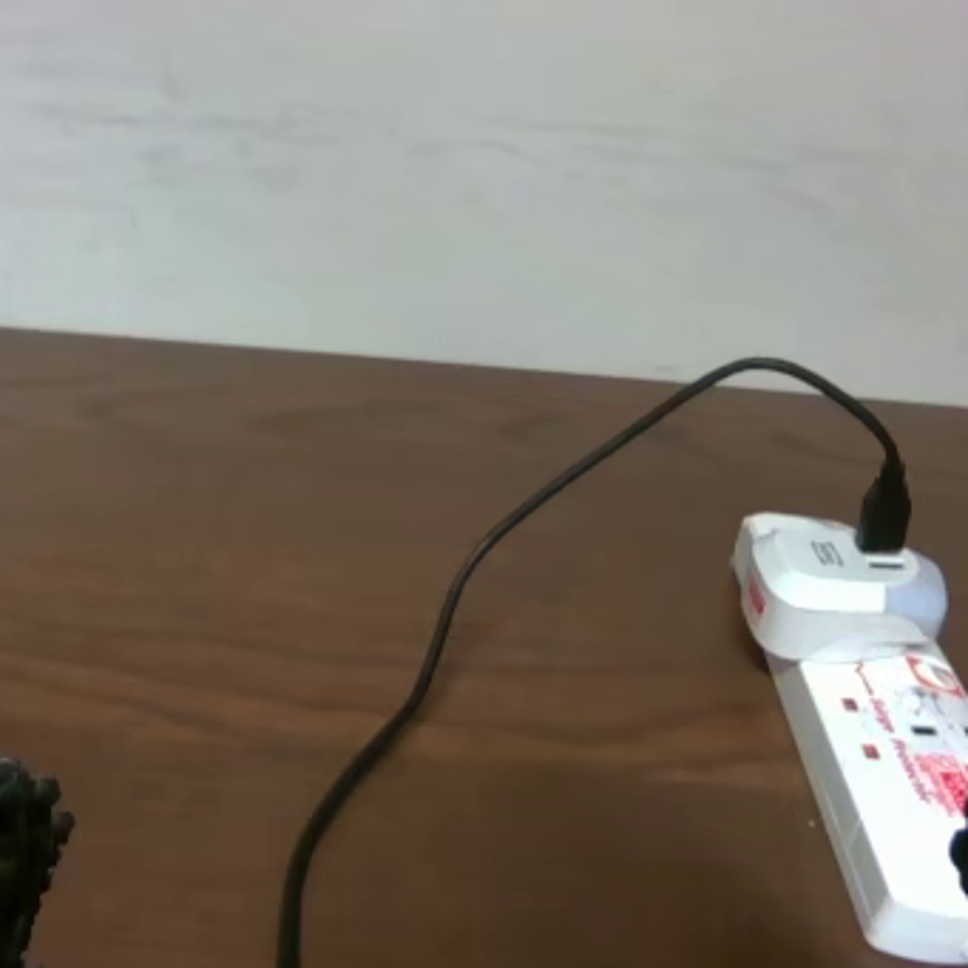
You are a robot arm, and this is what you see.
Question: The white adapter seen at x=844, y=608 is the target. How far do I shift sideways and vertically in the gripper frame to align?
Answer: 0.125 metres to the right; 0.096 metres down

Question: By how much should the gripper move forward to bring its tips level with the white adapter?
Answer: 0.209 metres

